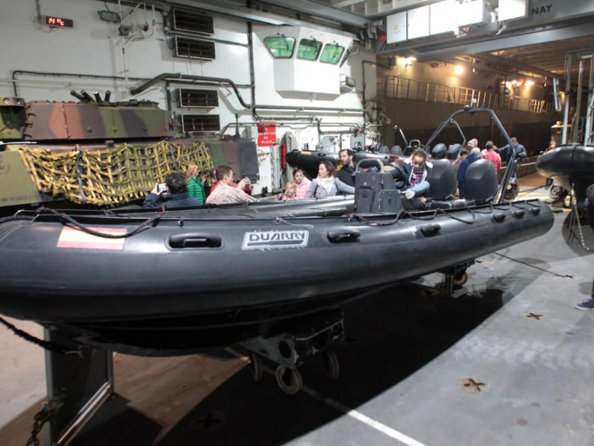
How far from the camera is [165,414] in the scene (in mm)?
2525

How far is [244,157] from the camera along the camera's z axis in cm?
800

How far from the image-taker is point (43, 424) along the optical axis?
216 cm

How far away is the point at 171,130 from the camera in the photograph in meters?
7.08

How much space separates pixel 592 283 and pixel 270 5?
10095 mm

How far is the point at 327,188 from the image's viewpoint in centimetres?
438

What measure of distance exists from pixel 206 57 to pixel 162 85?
137 centimetres

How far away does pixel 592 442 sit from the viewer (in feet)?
7.01

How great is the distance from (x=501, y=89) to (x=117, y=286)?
23739mm

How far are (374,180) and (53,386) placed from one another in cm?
248

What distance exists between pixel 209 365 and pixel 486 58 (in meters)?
18.1

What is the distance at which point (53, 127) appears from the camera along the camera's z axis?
572 centimetres

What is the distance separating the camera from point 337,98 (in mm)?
13546

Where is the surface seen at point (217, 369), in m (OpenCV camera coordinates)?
(-0.58, 1.06, 3.05)

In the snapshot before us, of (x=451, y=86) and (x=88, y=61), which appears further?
(x=451, y=86)

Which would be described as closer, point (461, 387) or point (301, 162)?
point (461, 387)

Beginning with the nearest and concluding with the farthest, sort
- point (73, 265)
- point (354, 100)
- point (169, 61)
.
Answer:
1. point (73, 265)
2. point (169, 61)
3. point (354, 100)

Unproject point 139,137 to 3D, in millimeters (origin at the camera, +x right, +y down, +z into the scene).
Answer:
(-2474, -1348, 6623)

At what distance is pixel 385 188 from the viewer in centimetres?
337

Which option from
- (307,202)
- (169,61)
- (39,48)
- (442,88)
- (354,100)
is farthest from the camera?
(442,88)

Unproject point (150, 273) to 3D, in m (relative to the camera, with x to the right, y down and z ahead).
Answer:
(-0.69, 0.24, 1.97)

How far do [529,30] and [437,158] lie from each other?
5.14 meters

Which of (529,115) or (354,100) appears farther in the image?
(529,115)
